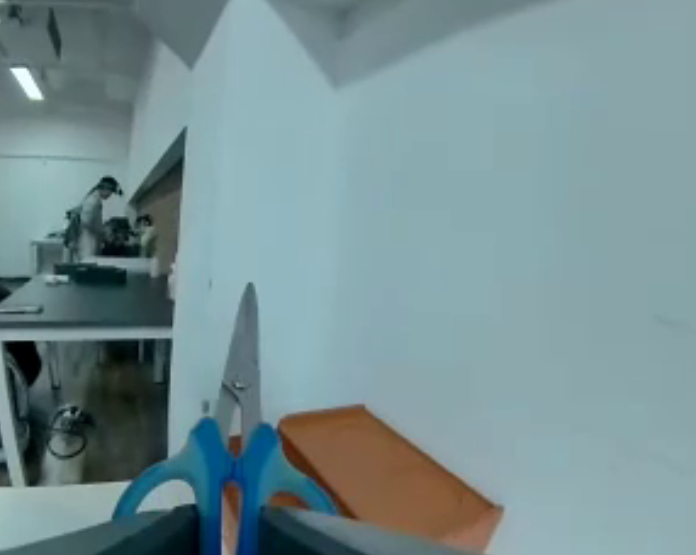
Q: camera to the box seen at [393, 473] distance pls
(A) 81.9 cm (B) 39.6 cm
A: (B) 39.6 cm
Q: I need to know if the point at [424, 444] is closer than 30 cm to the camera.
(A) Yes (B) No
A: (B) No
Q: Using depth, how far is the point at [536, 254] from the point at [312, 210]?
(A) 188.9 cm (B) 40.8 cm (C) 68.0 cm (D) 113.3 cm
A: (B) 40.8 cm
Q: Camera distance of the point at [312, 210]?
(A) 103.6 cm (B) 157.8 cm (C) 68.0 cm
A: (C) 68.0 cm
